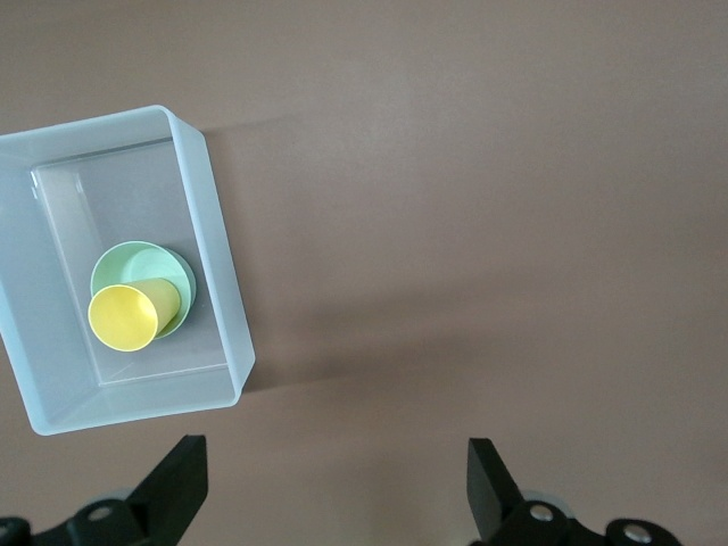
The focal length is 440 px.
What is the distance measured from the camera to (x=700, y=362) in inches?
22.33

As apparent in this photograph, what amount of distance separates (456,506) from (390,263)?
357 millimetres

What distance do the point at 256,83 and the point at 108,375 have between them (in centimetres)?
42.9

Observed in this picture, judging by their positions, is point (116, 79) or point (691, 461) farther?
point (691, 461)

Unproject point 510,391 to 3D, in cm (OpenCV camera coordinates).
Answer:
(18.8, 15.1, 58.1)

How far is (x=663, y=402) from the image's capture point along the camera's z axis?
0.578 meters

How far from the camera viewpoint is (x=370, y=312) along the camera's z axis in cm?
56.6

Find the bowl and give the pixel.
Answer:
[122,259]

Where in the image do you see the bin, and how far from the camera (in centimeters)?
(215,266), 48.1 centimeters

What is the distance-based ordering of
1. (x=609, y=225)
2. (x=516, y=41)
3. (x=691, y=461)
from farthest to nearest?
(x=691, y=461) → (x=609, y=225) → (x=516, y=41)

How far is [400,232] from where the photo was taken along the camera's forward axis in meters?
0.547

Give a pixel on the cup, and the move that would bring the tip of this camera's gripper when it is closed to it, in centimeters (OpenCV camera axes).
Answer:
(131, 313), offset (-26.0, -2.2, 33.7)

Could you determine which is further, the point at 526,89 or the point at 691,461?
the point at 691,461

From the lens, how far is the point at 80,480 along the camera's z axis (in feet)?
2.040

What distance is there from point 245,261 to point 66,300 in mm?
239

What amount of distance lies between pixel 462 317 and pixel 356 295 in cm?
13.8

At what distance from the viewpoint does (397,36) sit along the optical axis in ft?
1.660

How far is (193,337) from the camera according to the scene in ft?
1.901

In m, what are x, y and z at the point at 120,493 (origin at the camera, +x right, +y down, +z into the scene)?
(-0.350, 0.305, 0.618)

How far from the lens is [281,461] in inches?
23.95
